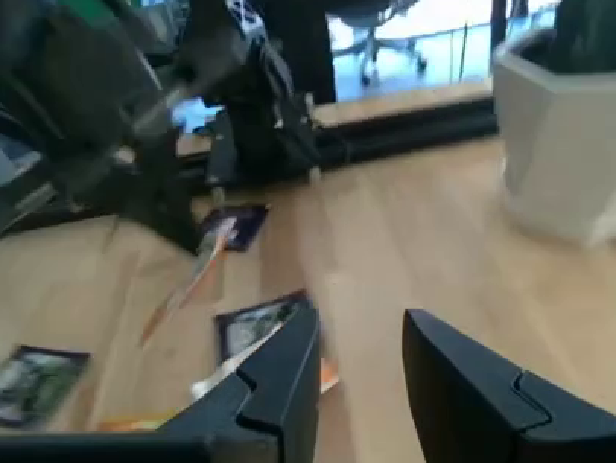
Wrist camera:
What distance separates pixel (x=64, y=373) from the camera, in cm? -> 37.4 cm
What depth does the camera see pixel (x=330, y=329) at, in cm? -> 36.2 cm
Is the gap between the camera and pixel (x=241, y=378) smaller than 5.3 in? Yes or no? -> yes
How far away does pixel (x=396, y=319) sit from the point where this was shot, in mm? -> 358 mm
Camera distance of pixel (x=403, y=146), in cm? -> 55.4 cm
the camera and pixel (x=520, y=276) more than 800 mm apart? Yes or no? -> no
